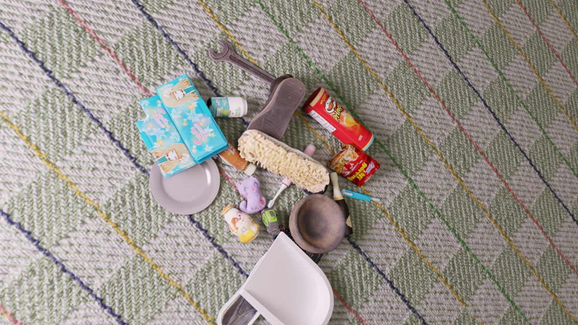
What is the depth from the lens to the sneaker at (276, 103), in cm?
114.3
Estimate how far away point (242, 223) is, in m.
1.056
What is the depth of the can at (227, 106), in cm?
111.3
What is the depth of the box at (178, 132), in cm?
104.3
